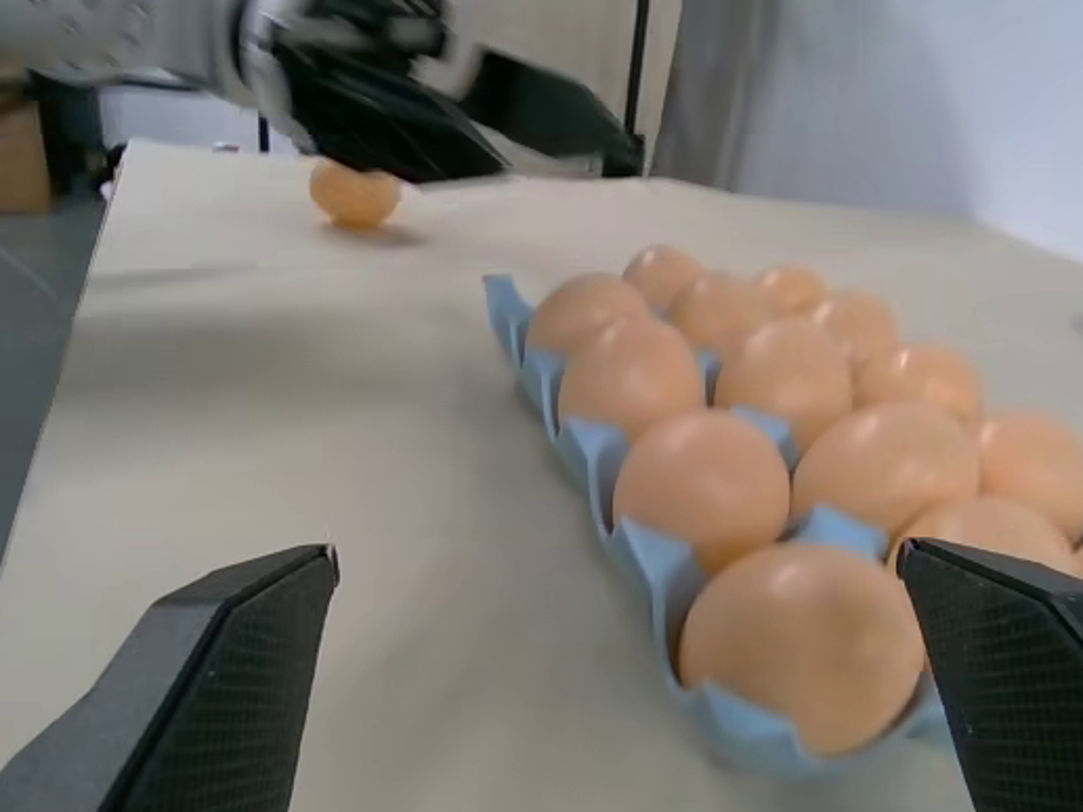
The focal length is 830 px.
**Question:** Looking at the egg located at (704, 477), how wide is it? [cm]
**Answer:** 3.8

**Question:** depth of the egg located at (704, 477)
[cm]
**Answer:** 17.7

